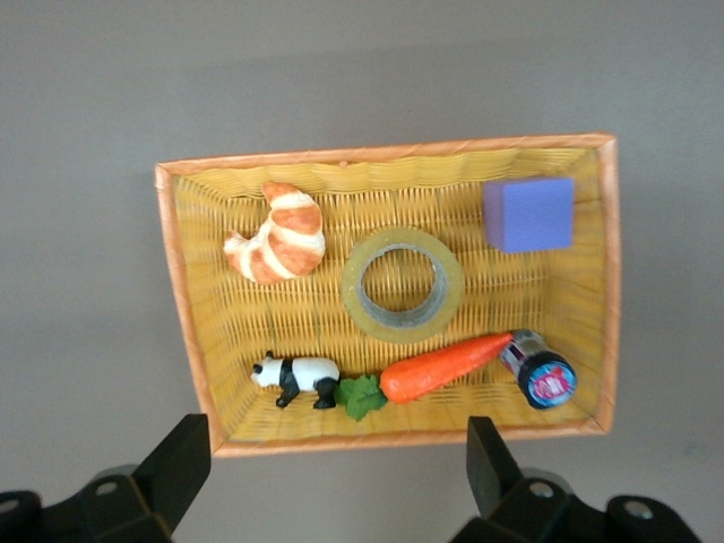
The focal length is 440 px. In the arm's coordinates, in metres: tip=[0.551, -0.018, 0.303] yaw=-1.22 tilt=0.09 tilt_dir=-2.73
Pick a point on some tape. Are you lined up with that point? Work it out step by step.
Tape: pixel (413, 325)
Going straight down, the gripper lands at: (353, 296)
Error right in the image: about 0.057 m
Error up in the image: about -0.030 m
Image right, in the arm's axes = (cos(yaw), sin(yaw)) = (cos(-1.22), sin(-1.22)) = (0.344, -0.939)
Image up, in the arm's axes = (-sin(yaw), cos(yaw)) = (0.939, 0.344)
Move = error right * image right + error up * image up = 0.057 * (0.344, -0.939) + (-0.030) * (0.939, 0.344) = (-0.009, -0.064) m
Goal = tip + move = (0.551, -0.018) + (-0.009, -0.064) = (0.542, -0.082) m
Distance to move = sqrt((-0.009)^2 + (-0.064)^2) = 0.065 m
Lined up (within 0.02 m)? 0.065 >= 0.02, so no
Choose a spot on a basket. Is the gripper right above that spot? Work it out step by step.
Basket: pixel (559, 293)
Going straight down, the gripper lands at: (353, 296)
Error right in the image: about 0.209 m
Error up in the image: about -0.011 m
Image right, in the arm's axes = (cos(yaw), sin(yaw)) = (cos(-1.22), sin(-1.22)) = (0.344, -0.939)
Image up, in the arm's axes = (-sin(yaw), cos(yaw)) = (0.939, 0.344)
Move = error right * image right + error up * image up = 0.209 * (0.344, -0.939) + (-0.011) * (0.939, 0.344) = (0.062, -0.200) m
Goal = tip + move = (0.551, -0.018) + (0.062, -0.200) = (0.613, -0.218) m
Distance to move = sqrt(0.062^2 + (-0.200)^2) = 0.209 m
Lined up (within 0.02 m)? 0.209 >= 0.02, so no
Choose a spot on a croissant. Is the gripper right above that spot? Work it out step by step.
Croissant: pixel (285, 249)
Going straight down, the gripper lands at: (353, 296)
Error right in the image: about -0.060 m
Error up in the image: about 0.046 m
Image right, in the arm's axes = (cos(yaw), sin(yaw)) = (cos(-1.22), sin(-1.22)) = (0.344, -0.939)
Image up, in the arm's axes = (-sin(yaw), cos(yaw)) = (0.939, 0.344)
Move = error right * image right + error up * image up = -0.060 * (0.344, -0.939) + 0.046 * (0.939, 0.344) = (0.023, 0.072) m
Goal = tip + move = (0.551, -0.018) + (0.023, 0.072) = (0.574, 0.054) m
Distance to move = sqrt(0.023^2 + 0.072^2) = 0.076 m
Lined up (within 0.02 m)? 0.076 >= 0.02, so no
